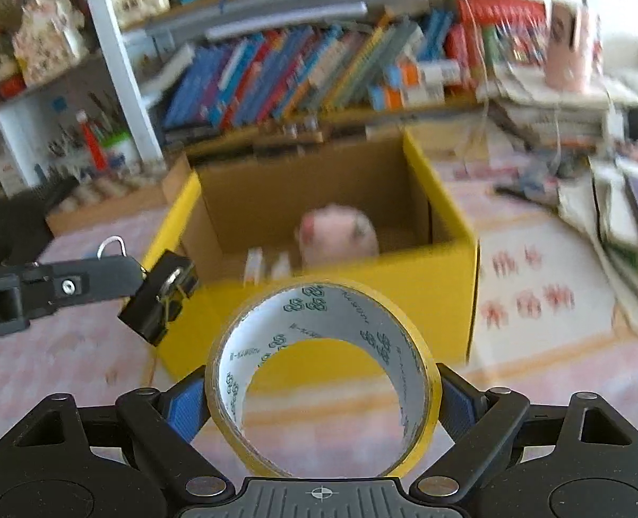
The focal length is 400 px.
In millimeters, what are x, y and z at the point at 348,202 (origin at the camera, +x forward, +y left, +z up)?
(440, -33, 63)

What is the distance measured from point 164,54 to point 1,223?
0.57 m

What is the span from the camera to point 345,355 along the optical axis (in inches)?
11.08

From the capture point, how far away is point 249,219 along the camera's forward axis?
45.1 centimetres

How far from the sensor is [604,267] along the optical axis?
33.4 cm

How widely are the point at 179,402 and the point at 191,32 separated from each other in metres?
0.96

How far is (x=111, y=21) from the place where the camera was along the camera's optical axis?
22.37 inches

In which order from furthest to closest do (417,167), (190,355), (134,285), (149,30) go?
(149,30), (417,167), (190,355), (134,285)

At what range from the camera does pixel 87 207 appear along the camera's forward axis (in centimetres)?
64.0

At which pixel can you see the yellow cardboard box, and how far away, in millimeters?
(420, 300), 252 millimeters

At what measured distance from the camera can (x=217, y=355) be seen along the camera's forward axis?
0.12 metres

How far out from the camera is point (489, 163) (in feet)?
1.82

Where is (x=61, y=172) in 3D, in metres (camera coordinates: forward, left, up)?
(0.903, 0.704, 0.244)

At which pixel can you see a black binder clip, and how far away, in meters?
(159, 297), 0.171 meters

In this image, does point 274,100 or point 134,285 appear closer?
point 134,285

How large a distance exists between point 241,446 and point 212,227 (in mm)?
378

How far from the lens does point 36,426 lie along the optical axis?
64mm

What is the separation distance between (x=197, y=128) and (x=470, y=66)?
582 millimetres

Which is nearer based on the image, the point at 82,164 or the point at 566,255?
the point at 566,255
